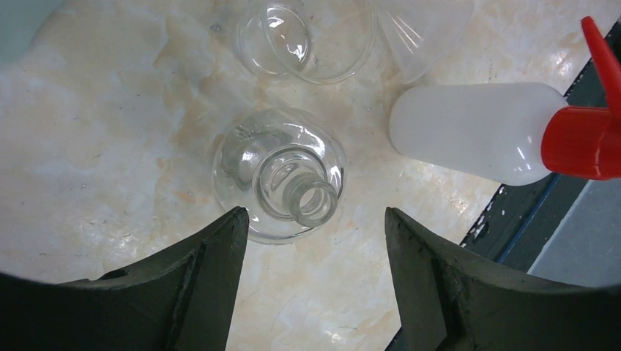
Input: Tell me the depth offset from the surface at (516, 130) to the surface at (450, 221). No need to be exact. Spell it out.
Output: fourteen centimetres
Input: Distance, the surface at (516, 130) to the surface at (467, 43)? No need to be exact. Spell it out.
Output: fourteen centimetres
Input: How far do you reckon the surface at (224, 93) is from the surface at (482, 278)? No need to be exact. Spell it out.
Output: eighteen centimetres
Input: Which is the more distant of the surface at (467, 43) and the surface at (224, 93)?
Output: the surface at (467, 43)
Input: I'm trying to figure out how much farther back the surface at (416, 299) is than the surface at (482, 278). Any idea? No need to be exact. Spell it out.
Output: four centimetres
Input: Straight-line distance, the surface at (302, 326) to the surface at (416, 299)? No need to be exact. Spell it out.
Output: nineteen centimetres
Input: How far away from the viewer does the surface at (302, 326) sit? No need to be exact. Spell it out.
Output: twenty-six centimetres
